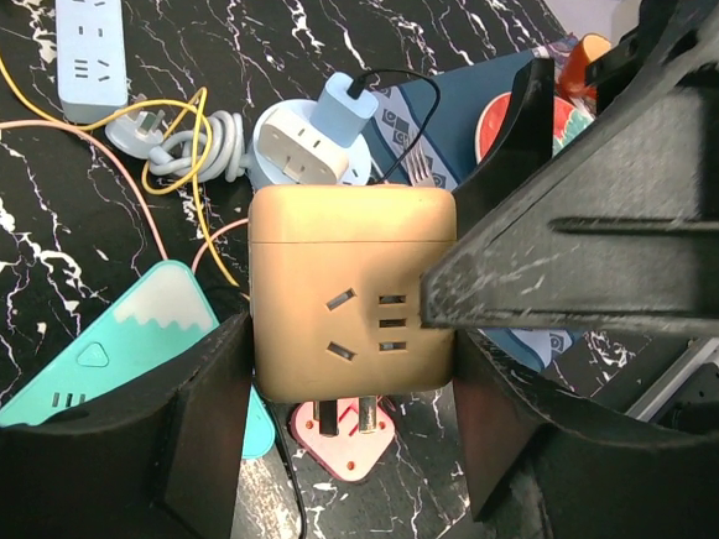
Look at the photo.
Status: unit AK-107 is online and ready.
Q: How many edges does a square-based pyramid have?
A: Eight
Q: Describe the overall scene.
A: A black gripper is around a tan plug adapter above a dark, white-veined tabletop. Other power strips, adapters and cables are scattered below it. Towards the upper right, a blue patterned mat has a fork and some colourful tableware on it.
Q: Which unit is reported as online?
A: AK-107
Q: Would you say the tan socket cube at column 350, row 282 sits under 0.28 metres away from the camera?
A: yes
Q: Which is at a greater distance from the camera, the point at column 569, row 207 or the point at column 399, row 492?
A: the point at column 399, row 492
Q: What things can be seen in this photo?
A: There are several power strips and plug adapters, some cables, a fork, a blue patterned placemat, a red-rimmed dish, an orange cup and parts of a black gripper.
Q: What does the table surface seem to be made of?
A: Marble or a marble-look material
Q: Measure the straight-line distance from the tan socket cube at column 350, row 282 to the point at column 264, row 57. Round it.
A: 0.39 metres
